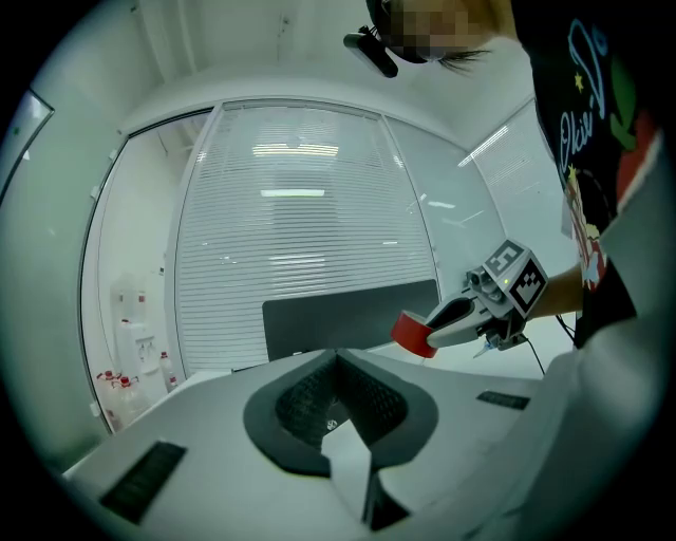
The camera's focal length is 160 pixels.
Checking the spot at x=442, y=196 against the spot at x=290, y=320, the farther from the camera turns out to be the spot at x=442, y=196.
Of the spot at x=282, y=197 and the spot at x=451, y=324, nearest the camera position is the spot at x=451, y=324.
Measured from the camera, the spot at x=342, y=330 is 0.57 m away.
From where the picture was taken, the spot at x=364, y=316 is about 0.60 m away.
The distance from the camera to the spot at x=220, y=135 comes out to 0.63 m.
